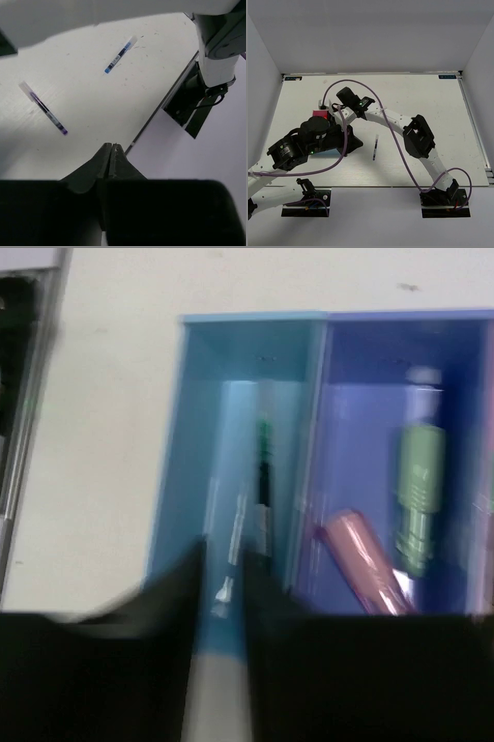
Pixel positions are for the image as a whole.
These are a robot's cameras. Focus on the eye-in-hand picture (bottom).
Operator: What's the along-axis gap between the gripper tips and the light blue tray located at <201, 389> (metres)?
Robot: 0.123 metres.
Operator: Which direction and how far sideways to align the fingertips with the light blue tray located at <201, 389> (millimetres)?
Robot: 17 millimetres left.
